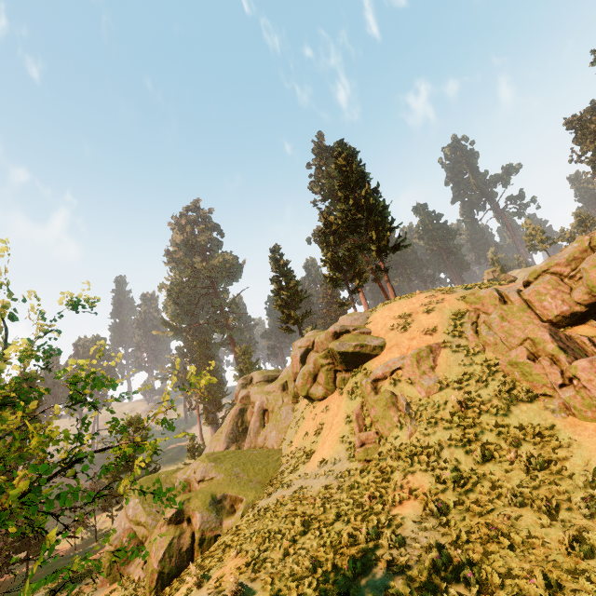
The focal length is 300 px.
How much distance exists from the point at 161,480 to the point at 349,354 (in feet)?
59.4

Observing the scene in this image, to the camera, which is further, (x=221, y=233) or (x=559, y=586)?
(x=221, y=233)

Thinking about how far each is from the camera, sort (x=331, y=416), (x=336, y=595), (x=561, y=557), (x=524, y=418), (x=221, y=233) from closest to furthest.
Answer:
(x=561, y=557), (x=336, y=595), (x=524, y=418), (x=331, y=416), (x=221, y=233)

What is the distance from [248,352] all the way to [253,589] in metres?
51.6

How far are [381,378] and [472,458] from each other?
19.3ft

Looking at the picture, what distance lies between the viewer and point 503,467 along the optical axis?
9258mm

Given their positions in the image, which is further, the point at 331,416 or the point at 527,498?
the point at 331,416

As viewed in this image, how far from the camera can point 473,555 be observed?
7.38m

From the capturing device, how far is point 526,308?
13273mm

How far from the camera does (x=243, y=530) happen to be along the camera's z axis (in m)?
13.3

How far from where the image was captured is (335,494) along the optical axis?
1227 centimetres

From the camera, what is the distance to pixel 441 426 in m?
11.6

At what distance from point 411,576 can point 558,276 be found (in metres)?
13.2

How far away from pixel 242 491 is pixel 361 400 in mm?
8458

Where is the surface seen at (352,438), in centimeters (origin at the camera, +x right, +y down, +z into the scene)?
(271, 697, 1482)

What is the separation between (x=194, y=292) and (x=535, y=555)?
73.4m

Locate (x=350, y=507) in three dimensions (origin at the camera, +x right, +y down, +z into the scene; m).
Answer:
(1.96, 7.82, 11.10)

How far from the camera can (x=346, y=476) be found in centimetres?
1296

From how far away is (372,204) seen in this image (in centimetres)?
2455

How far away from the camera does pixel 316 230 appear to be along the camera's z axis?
56.6 m

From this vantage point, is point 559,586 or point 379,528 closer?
point 559,586

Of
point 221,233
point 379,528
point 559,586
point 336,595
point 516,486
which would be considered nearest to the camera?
point 559,586

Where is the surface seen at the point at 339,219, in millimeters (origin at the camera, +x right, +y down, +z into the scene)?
(3681, -6989, 26469)
